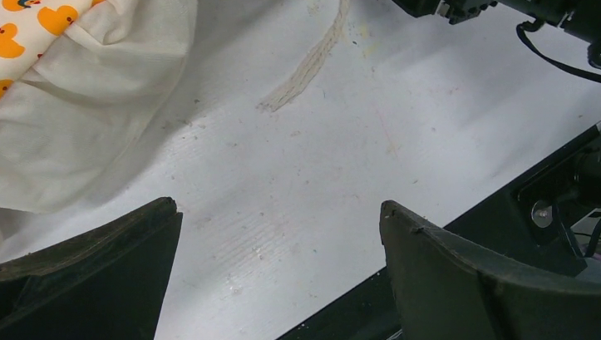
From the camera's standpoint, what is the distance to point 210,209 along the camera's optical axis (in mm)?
315

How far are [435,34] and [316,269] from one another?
0.877 ft

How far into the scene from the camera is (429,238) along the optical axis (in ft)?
0.324

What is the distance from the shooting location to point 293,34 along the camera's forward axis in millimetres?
333

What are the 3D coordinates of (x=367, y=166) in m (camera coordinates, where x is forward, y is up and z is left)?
(0.353, 0.003, -0.065)

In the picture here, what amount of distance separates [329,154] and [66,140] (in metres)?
0.216

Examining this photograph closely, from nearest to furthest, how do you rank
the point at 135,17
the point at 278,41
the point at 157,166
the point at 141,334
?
1. the point at 141,334
2. the point at 135,17
3. the point at 157,166
4. the point at 278,41

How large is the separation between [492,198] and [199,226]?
30.5 centimetres

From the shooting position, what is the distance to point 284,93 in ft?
1.088

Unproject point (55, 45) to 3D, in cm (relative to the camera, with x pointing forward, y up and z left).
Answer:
(16.5, 5.9, 11.7)

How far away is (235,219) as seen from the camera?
0.320 meters

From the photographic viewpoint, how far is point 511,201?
396 mm

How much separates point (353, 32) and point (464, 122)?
0.494 feet

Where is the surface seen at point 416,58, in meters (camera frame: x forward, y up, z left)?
(0.366, 0.113, -0.117)

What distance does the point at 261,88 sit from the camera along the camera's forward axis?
32.6cm

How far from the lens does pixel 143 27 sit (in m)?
0.182

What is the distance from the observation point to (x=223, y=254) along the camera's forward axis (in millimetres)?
317

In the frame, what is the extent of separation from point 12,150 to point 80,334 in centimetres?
15.0

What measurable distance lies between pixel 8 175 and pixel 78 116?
5.0cm

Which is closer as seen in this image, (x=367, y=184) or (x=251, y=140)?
(x=251, y=140)

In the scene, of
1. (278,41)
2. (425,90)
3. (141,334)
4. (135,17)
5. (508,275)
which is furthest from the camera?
(425,90)

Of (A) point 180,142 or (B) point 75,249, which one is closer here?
(B) point 75,249

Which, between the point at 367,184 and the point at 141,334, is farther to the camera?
the point at 367,184
